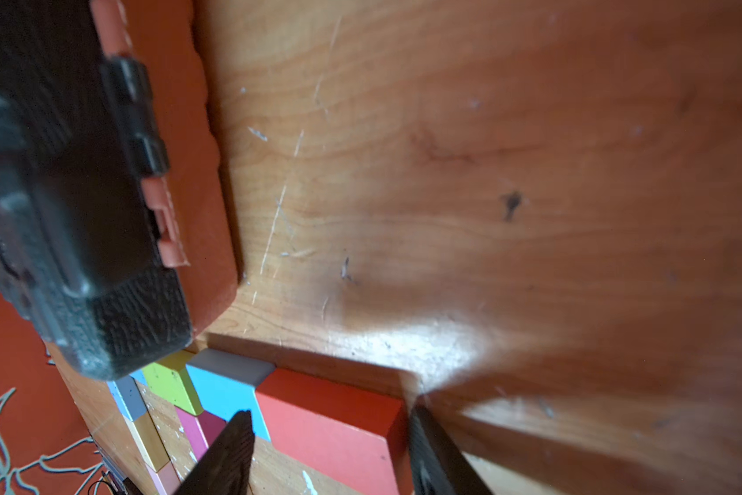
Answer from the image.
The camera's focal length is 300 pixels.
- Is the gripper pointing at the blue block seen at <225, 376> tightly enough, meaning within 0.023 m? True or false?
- false
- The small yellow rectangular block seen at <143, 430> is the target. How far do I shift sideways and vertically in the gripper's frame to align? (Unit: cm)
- Move 19.2 cm to the left and 18.9 cm down.
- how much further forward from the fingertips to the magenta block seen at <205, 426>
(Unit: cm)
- It's 5.5 cm.
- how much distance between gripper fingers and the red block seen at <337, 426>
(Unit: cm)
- Distance is 0.3 cm.
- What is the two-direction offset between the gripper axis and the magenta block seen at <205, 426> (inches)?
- To center the magenta block seen at <205, 426> on the tool axis, the gripper moves 3.1 in to the left and 3.0 in down.
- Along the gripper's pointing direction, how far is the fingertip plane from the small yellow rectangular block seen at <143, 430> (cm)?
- Close to 13.0 cm.
